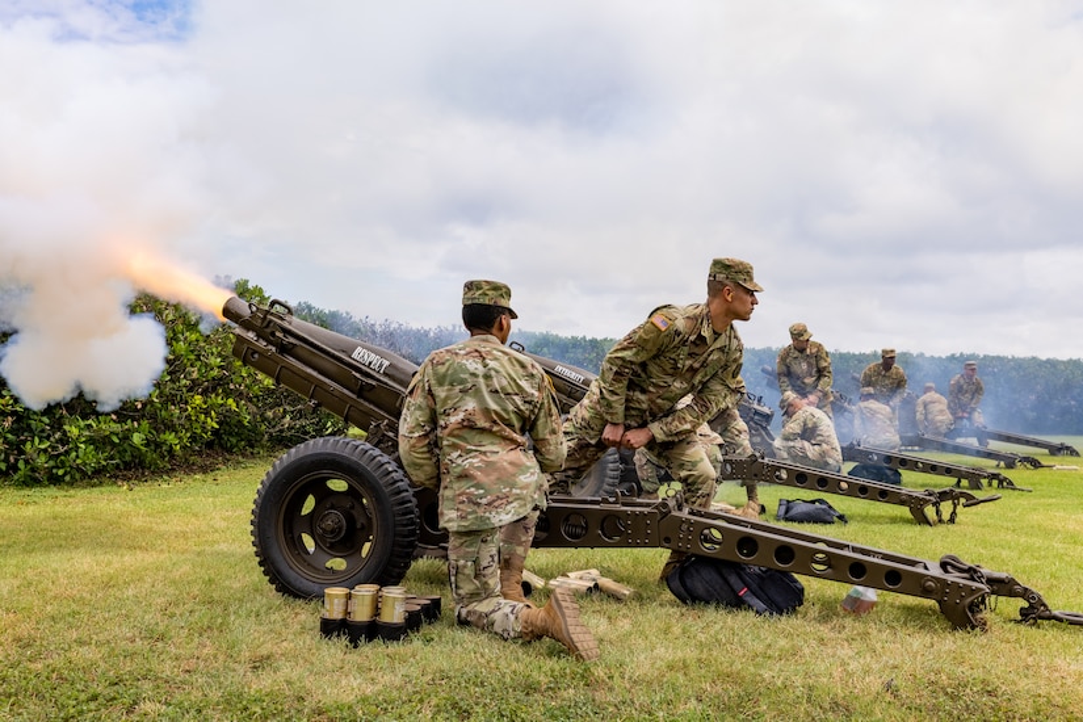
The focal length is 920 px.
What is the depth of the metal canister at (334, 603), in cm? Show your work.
Opposite edges: (335, 586), (335, 620)
Real size ≈ 15.9 cm
Size in the image = 620 - 586 = 34 px
Distance from the camera = focal length × real size / size in the image = 920 × 15.9 / 34 = 430.2 cm
